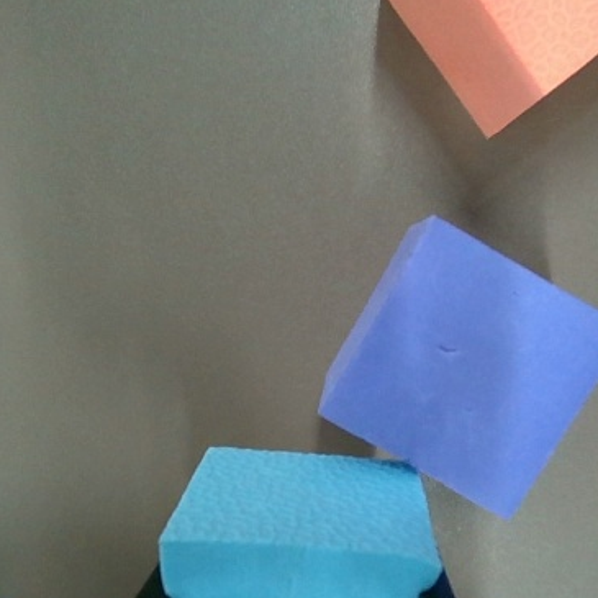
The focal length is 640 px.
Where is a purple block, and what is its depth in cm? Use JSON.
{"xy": [471, 362], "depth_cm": 16.6}
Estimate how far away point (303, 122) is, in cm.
21.3
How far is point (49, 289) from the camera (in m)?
0.22
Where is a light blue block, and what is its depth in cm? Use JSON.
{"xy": [299, 556], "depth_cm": 13.0}
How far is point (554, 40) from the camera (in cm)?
15.0
